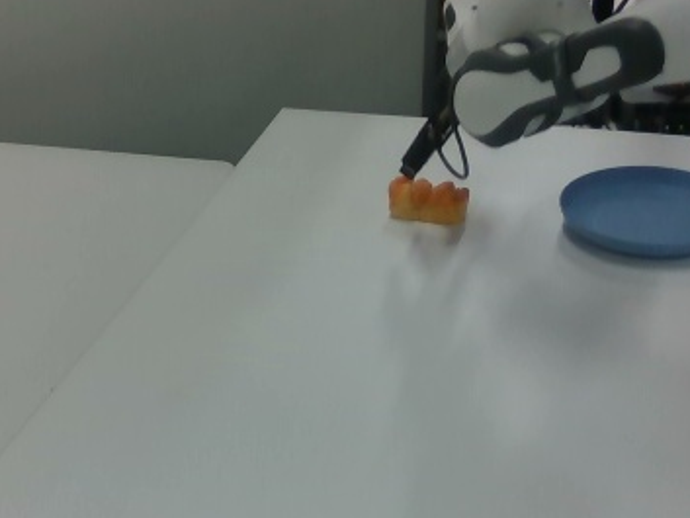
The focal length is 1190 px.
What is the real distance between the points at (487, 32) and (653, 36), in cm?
26.2
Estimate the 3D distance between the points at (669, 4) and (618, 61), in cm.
6.2
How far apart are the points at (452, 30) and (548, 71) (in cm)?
25.7
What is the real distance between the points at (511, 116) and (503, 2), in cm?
14.2
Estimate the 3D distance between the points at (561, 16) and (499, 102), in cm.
12.3
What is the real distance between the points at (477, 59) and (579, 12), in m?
0.12
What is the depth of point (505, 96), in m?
1.21
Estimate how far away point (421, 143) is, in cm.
145.2
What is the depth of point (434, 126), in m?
1.44
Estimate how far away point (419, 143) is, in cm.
144.8
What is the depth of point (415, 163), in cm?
147.5
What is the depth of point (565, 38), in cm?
124.6
